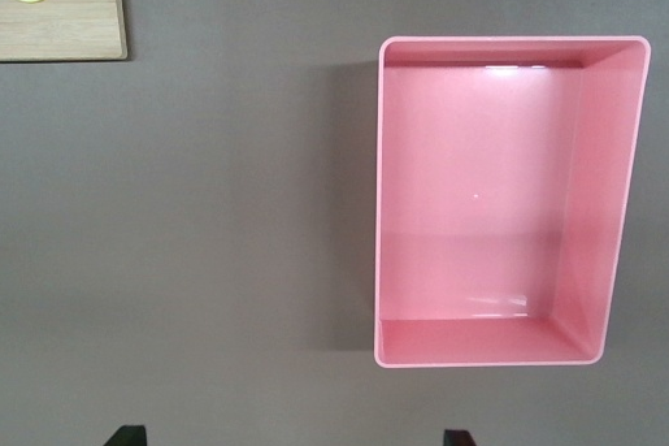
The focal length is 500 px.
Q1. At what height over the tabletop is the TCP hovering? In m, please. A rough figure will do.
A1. 0.43 m

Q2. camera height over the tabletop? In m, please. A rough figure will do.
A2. 0.57 m

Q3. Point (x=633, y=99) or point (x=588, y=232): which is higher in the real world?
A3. point (x=633, y=99)

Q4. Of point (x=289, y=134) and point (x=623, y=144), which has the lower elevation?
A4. point (x=289, y=134)

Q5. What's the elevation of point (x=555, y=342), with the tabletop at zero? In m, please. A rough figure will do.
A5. 0.06 m

